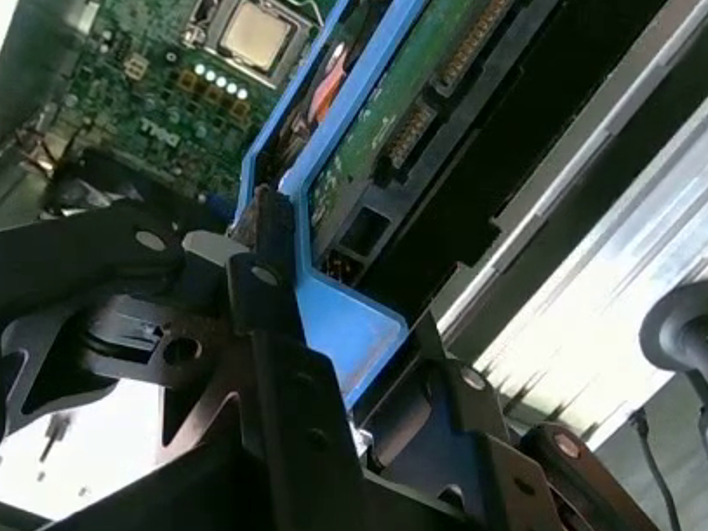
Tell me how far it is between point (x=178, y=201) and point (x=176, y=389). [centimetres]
It's about 30.4 centimetres.

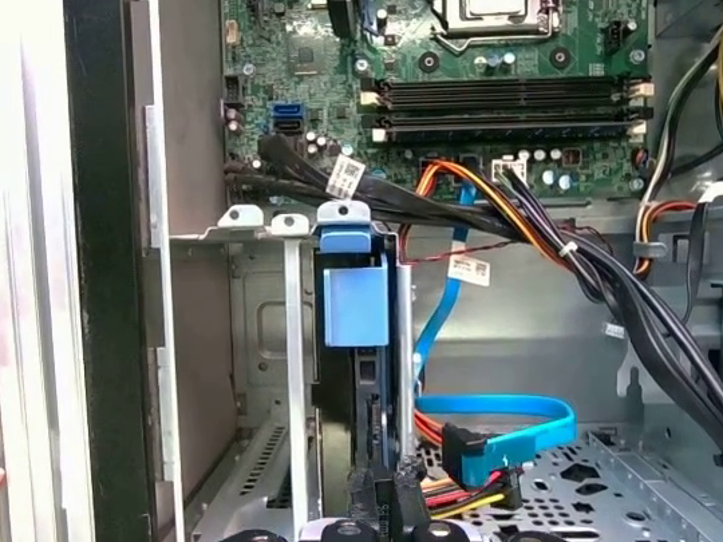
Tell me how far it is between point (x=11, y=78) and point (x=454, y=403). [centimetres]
It's about 33.3 centimetres.

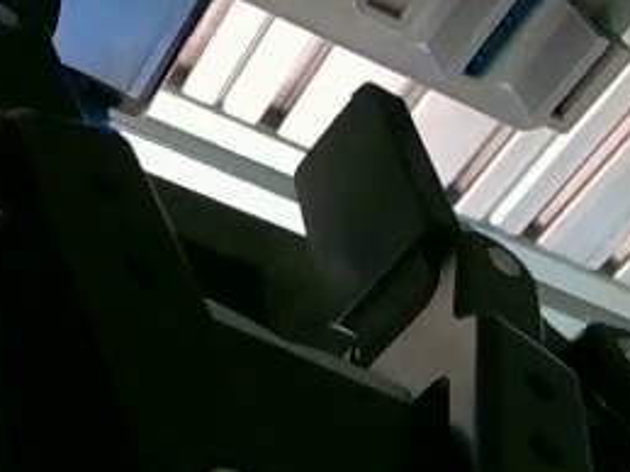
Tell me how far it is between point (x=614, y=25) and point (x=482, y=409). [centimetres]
It's about 27.5 centimetres.

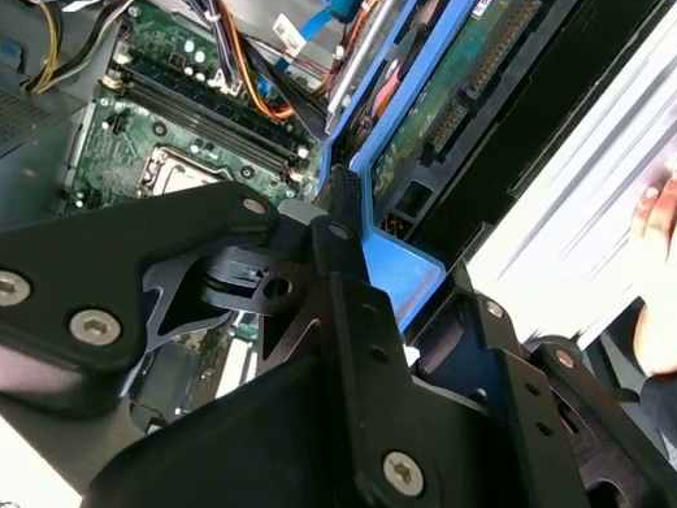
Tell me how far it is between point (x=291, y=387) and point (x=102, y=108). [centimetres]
It's about 38.8 centimetres.

